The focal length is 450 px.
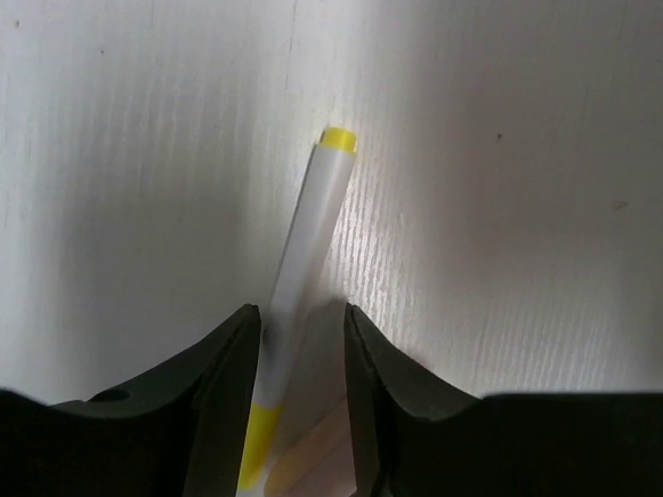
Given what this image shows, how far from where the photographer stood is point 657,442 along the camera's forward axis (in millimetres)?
32

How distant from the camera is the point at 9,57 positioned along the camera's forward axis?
0.13 m

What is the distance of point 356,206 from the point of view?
0.489 feet

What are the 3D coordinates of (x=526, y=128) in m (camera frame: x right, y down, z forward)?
(0.066, -0.040, 0.153)

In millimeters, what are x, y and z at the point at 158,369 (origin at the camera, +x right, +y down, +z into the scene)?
(-35, 25, 89)

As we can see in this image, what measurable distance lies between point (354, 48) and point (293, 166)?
0.137 ft

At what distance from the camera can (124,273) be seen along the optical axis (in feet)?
0.47

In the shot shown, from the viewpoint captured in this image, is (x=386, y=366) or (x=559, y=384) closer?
(x=386, y=366)

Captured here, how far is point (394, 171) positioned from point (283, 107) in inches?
1.63

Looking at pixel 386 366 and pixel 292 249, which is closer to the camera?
pixel 386 366

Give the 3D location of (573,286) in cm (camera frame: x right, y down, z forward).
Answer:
(8.7, 1.4, 16.2)

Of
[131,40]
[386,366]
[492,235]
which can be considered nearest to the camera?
[386,366]

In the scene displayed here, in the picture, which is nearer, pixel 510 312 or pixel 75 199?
pixel 75 199

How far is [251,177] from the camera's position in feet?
0.47

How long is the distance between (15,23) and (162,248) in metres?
0.08

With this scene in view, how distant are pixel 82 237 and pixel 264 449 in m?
0.09

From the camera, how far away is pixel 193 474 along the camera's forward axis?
71 mm

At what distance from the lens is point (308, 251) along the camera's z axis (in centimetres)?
14.9

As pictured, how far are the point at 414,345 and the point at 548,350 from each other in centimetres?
5.1

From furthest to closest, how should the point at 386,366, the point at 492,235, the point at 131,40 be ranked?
1. the point at 492,235
2. the point at 131,40
3. the point at 386,366

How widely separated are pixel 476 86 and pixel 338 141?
50 millimetres

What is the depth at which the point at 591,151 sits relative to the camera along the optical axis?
0.515ft

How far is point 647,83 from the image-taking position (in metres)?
0.16
